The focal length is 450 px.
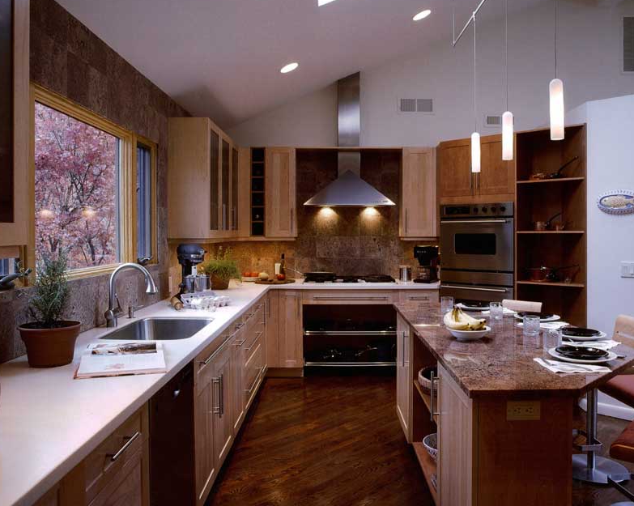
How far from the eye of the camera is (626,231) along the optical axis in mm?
3469

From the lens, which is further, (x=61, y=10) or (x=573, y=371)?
(x=61, y=10)

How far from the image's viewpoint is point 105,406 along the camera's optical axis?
1.36 metres

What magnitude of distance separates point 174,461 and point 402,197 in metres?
3.58

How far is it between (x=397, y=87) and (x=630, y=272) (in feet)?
9.84

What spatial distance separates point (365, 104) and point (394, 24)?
3.60ft

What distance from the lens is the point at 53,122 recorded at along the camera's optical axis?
2.25m

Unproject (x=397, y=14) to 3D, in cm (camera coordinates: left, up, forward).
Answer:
(-70, 208, 383)

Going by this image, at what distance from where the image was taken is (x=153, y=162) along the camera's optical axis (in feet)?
11.0

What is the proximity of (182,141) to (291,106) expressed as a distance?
189 centimetres

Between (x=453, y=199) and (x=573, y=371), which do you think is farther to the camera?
(x=453, y=199)

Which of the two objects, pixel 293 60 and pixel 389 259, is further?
pixel 389 259

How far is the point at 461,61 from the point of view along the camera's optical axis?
4969 mm

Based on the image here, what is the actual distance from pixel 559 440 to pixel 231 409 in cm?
187

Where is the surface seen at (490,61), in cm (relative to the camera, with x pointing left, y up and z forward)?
(-197, 218, 495)

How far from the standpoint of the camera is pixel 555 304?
4303 mm

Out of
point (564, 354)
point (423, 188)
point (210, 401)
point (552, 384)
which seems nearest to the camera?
point (552, 384)

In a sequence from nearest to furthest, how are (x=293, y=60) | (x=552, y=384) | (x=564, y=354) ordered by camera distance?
(x=552, y=384) → (x=564, y=354) → (x=293, y=60)

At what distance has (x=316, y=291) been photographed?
446cm

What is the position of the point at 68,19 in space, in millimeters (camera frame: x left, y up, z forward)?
(1170, 1103, 2159)

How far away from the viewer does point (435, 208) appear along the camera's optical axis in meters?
4.69

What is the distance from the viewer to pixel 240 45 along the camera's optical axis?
10.3 ft

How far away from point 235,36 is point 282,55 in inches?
28.9
